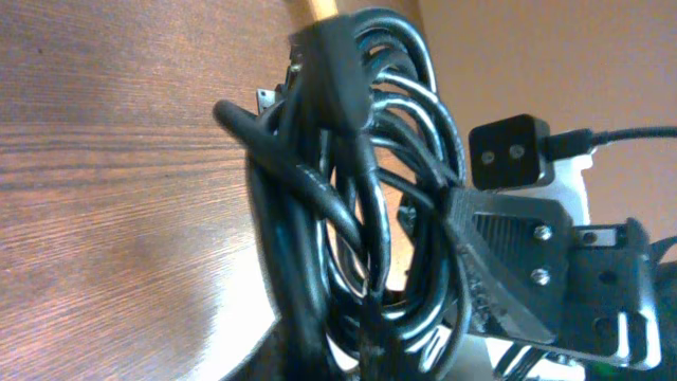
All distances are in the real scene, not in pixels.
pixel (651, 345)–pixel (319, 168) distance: 15.0 cm.
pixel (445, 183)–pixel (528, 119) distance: 9.3 cm.
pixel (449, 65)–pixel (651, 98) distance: 39.9 cm.
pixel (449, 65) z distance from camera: 83.3 cm.
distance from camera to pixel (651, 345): 13.5 cm.
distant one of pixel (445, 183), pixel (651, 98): Pixel (651, 98).
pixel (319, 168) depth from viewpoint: 10.0 cm.
